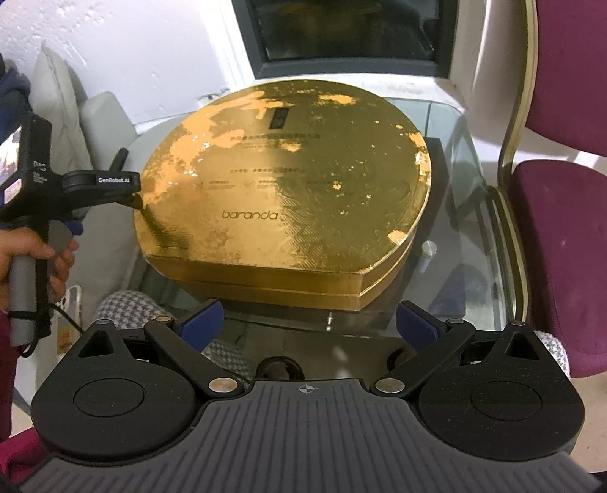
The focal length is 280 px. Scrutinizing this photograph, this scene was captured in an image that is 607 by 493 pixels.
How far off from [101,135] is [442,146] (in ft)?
2.654

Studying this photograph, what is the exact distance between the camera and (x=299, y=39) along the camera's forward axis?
1.744ft

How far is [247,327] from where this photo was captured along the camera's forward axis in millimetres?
347

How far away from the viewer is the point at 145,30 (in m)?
0.401

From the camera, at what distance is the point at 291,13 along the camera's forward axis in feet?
1.551

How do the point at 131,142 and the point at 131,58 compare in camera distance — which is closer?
the point at 131,58

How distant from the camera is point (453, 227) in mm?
397

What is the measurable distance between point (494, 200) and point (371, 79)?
15.57 inches

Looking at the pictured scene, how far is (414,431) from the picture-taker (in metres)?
0.042

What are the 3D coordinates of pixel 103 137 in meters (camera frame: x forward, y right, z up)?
(0.555, -0.539, 0.272)

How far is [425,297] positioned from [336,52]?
0.565 metres

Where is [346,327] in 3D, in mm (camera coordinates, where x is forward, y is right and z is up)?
(330, 43, -103)

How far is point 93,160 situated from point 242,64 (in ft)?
1.484

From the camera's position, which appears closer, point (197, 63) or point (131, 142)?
point (197, 63)

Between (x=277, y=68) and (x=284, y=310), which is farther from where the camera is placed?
(x=277, y=68)

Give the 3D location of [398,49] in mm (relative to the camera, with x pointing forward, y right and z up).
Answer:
(522, 202, 444)

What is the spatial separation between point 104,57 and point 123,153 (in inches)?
10.61

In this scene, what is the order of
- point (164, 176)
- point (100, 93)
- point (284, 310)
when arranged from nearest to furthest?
point (164, 176) → point (284, 310) → point (100, 93)

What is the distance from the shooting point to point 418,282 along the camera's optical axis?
0.353 m

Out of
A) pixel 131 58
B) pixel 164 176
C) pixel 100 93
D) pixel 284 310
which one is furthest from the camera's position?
pixel 100 93

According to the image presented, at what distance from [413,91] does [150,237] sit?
626 mm

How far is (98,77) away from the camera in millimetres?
494

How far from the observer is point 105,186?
0.196 metres
